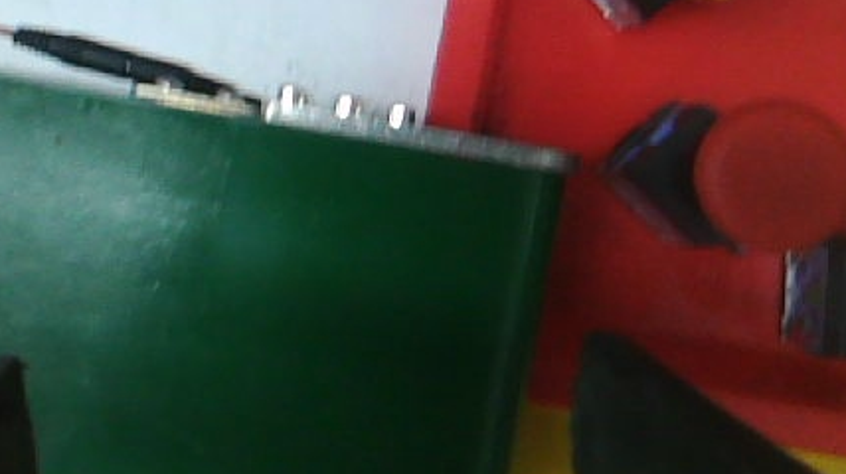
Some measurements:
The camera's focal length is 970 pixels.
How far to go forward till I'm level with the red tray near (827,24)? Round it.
Approx. 21 centimetres.
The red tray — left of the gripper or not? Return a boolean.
False
